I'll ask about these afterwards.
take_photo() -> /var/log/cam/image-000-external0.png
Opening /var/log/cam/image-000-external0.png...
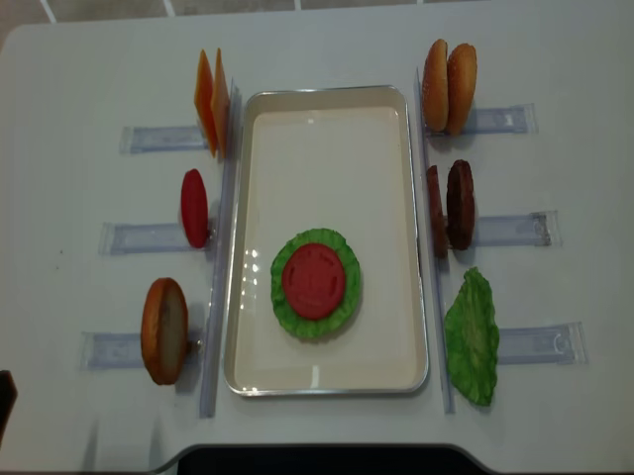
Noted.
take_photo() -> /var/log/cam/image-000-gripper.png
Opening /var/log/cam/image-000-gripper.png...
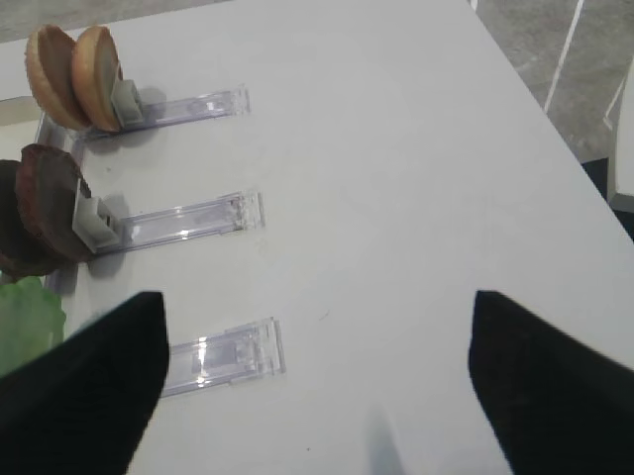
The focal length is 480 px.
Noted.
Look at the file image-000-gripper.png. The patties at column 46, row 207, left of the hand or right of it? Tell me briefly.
Left, judging by the image.
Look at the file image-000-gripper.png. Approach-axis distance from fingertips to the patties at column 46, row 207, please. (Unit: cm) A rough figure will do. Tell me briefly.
Roughly 21 cm.
